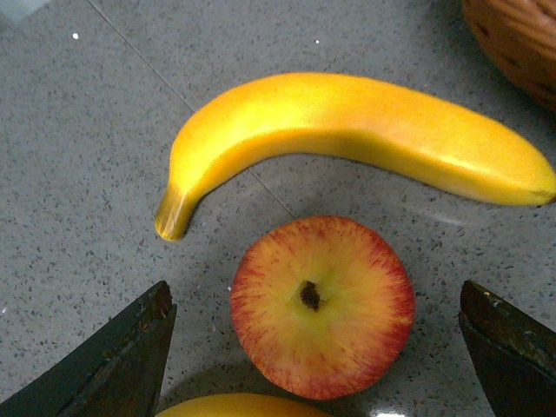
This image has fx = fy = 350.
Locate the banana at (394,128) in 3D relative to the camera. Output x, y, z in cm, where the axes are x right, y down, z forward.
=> (5.2, -3.8, 15.5)
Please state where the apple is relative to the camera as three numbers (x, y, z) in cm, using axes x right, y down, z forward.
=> (1.5, 2.7, 11.1)
